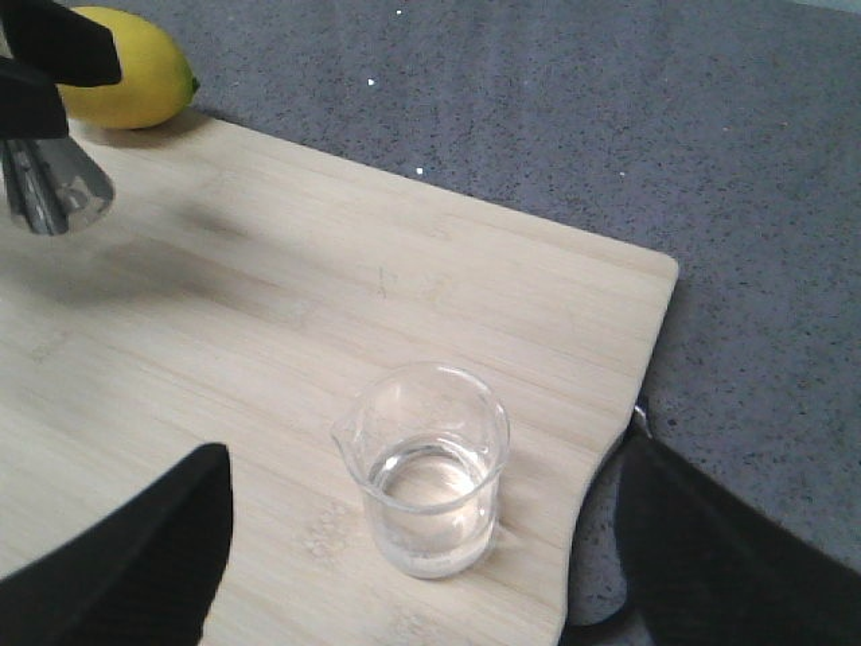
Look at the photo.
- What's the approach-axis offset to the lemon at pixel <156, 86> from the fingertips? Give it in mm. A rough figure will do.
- The lemon at pixel <156, 86> is 287 mm ahead.
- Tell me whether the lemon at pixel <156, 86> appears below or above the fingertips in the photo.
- In the photo, the lemon at pixel <156, 86> is above the fingertips.
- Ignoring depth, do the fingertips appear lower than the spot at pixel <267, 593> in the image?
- No.
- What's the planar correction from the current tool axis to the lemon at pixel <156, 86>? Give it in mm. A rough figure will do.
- Move 149 mm to the left and 57 mm up.
